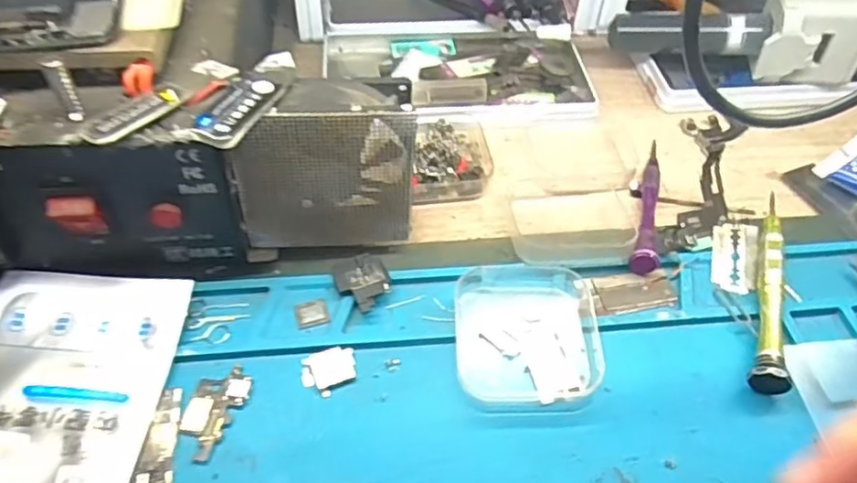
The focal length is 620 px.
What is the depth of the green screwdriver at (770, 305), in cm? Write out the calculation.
Opposite edges: (770, 193), (783, 393)
Physical size across the line of sight ≈ 9.8 cm
Apparent size = √((783 − 770)² + (393 − 193)²) = 200 px
Depth = focal length × physical size ÷ apparent size = 620 × 9.8 ÷ 200 = 30.4 cm
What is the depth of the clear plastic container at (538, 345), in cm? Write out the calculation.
Opposite edges: (454, 336), (600, 336)
Physical size across the line of sight ≈ 6.7 cm
Apparent size = 600 − 454 = 146 px
Depth = focal length × physical size ÷ apparent size = 620 × 6.7 ÷ 146 = 28.5 cm
